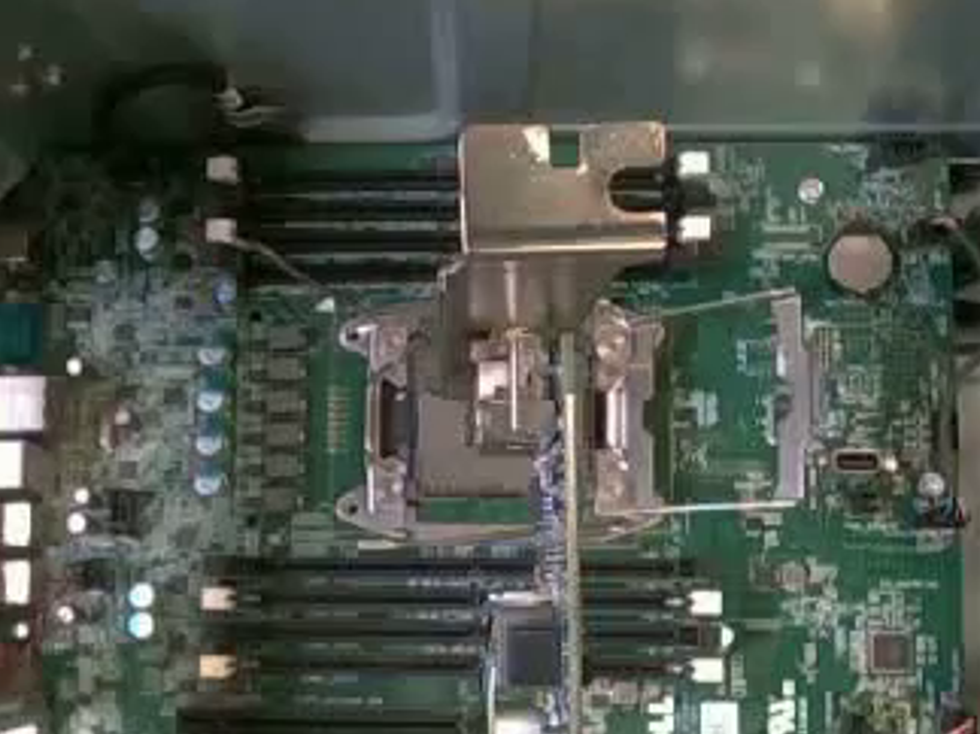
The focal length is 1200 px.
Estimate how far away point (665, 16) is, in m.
0.30
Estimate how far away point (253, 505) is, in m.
0.38
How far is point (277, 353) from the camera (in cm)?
38.1
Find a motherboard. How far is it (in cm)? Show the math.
Position in the image: (298, 647)
Edges: (47, 628), (960, 621)
Apparent size = √((960 - 47)² + (628 - 621)²) = 913 px
True size ≈ 28.3 cm
Distance = focal length · true size / apparent size = 1200 · 28.3 / 913 = 37.2 cm
